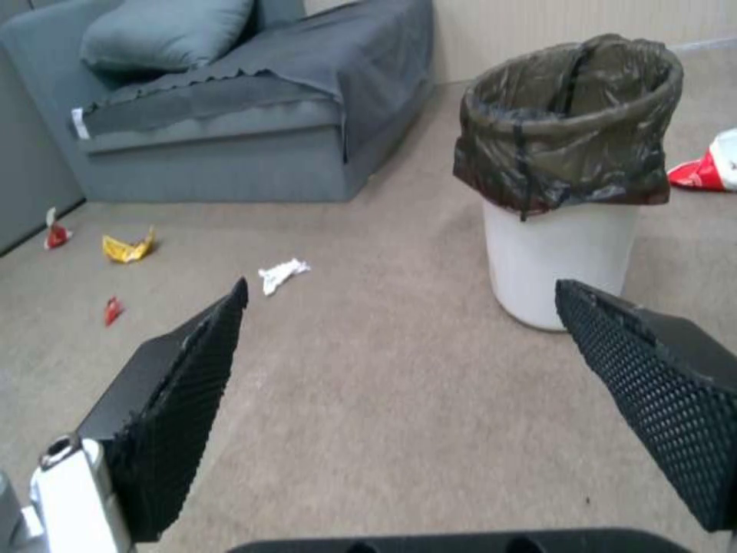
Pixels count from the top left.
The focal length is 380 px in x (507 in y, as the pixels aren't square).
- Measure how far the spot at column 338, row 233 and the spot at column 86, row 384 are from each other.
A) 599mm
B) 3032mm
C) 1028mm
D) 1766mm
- A)
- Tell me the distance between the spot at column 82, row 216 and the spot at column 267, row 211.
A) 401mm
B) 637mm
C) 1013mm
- C)
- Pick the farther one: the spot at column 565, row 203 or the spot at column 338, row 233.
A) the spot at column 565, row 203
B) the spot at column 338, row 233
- B)
